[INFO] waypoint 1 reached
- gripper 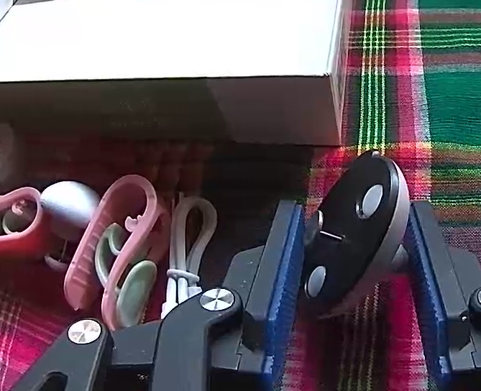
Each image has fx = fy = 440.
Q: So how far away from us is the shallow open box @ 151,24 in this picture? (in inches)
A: 8.3 in.
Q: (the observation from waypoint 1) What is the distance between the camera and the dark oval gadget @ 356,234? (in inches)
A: 4.1 in.
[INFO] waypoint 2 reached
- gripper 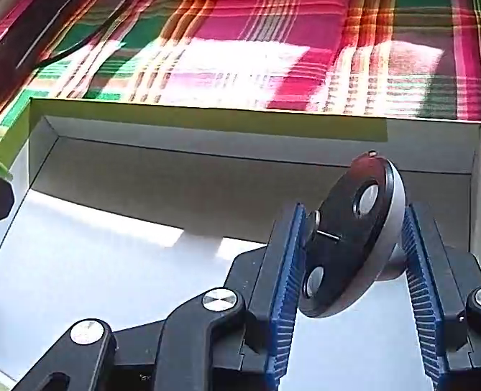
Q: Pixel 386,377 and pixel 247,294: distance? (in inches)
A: 3.4 in.
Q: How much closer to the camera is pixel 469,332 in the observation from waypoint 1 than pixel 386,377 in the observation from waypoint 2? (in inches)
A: 3.0 in.
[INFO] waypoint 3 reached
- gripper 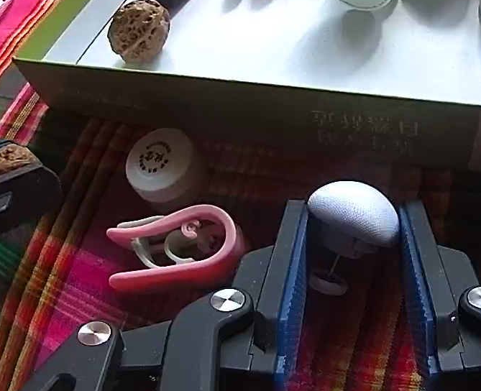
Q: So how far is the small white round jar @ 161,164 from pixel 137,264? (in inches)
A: 1.5 in.
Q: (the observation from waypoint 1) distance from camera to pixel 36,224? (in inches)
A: 5.8 in.
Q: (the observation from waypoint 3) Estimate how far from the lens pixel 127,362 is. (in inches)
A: 3.0 in.
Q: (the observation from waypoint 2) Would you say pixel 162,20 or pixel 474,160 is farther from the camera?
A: Pixel 162,20.
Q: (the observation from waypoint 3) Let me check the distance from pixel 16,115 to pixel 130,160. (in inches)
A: 4.7 in.
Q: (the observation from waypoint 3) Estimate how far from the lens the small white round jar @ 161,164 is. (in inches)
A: 6.0 in.
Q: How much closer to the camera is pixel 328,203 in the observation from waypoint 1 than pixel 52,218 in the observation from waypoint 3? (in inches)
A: 2.4 in.
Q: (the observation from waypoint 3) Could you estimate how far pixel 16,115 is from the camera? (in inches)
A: 9.1 in.
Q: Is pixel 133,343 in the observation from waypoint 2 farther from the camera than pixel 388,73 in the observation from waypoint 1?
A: No.
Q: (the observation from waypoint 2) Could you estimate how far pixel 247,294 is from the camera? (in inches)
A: 3.4 in.
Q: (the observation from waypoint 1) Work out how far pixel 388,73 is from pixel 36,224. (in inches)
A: 5.7 in.
